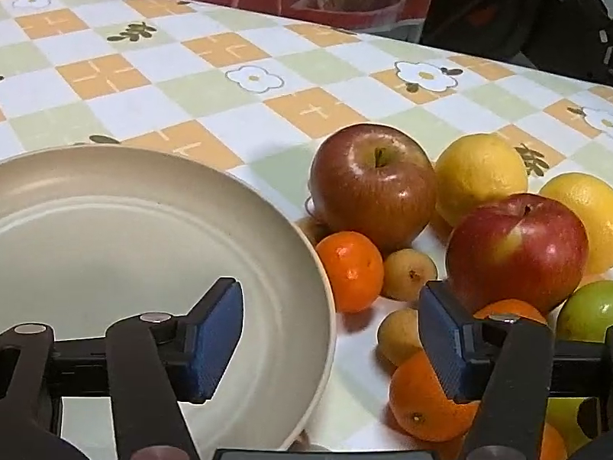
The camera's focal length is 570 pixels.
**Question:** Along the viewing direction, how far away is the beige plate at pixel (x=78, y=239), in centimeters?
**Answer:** I'd estimate 25.3 centimeters.

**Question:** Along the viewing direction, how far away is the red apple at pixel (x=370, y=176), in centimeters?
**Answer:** I'd estimate 26.7 centimeters.

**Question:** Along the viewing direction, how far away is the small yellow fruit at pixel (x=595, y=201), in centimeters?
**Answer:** I'd estimate 28.8 centimeters.

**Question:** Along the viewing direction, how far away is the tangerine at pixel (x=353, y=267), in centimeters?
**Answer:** I'd estimate 24.7 centimeters.

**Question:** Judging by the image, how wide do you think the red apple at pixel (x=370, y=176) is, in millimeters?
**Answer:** 63 millimeters wide.

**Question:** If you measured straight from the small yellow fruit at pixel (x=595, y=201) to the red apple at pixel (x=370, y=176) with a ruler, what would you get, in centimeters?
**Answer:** Approximately 12.9 centimeters.

